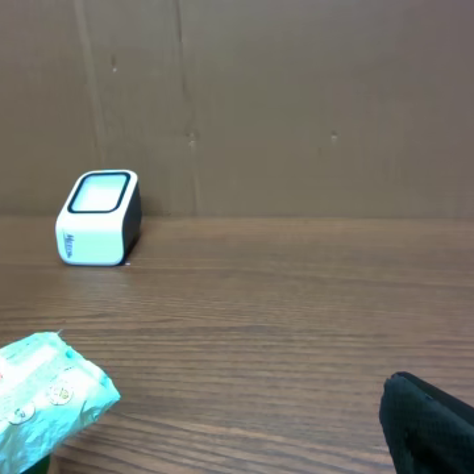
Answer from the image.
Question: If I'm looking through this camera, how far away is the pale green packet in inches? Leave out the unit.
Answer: 8.6

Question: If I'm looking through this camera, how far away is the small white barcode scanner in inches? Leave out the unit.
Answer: 20.5

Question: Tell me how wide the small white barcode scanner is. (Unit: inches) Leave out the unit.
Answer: 4.2

